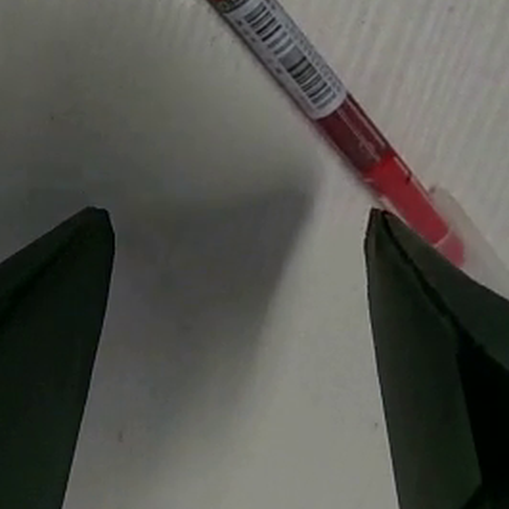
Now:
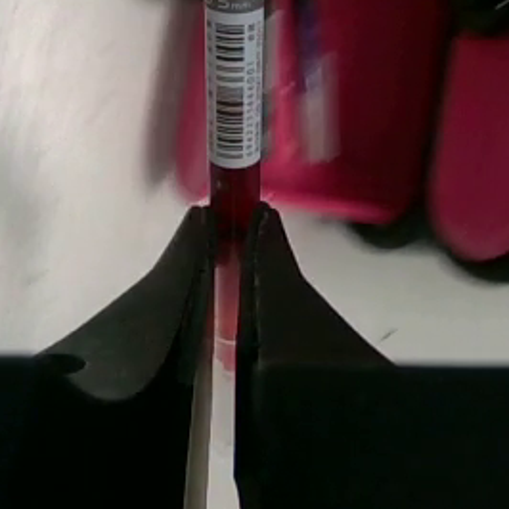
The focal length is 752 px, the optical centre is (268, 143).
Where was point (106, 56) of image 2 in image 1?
out of view
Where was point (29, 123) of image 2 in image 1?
out of view
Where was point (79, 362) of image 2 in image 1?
on the gripper
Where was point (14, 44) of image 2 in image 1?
out of view
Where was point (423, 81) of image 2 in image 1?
out of view
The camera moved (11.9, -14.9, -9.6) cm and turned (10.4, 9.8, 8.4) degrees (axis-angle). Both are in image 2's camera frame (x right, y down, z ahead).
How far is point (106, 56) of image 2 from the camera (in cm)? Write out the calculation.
Same point in image 1: out of view, so can't triangulate
Depth by eye ≈ 28.4 cm
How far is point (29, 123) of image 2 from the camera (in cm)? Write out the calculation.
Same point in image 1: out of view, so can't triangulate
Depth by eye ≈ 27.1 cm
